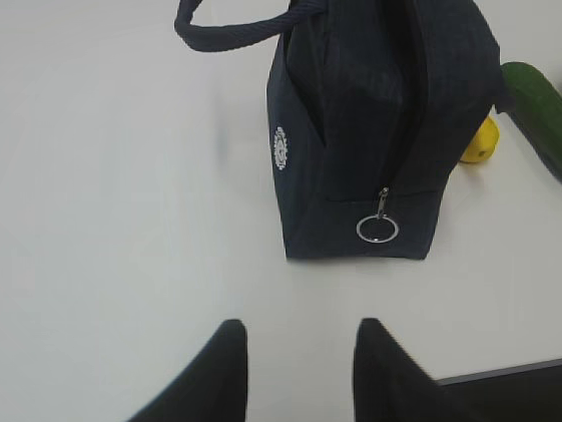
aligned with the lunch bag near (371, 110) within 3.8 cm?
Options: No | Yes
No
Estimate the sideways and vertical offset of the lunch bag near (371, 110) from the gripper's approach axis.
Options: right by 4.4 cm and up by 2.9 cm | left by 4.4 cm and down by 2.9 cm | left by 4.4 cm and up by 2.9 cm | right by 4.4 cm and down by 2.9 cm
right by 4.4 cm and up by 2.9 cm
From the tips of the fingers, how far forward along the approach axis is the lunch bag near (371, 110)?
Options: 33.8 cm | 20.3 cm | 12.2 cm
20.3 cm
